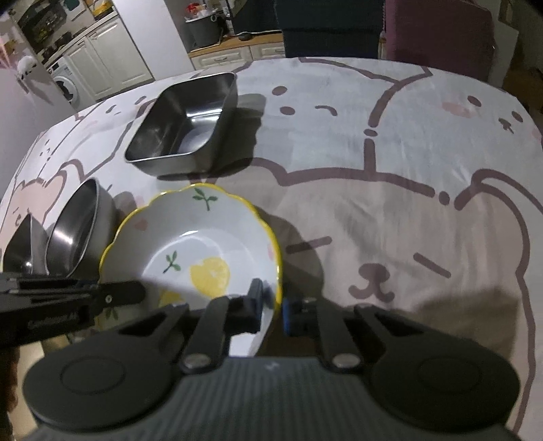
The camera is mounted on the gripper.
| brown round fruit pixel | Brown round fruit not found |
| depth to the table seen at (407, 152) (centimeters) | 21 |
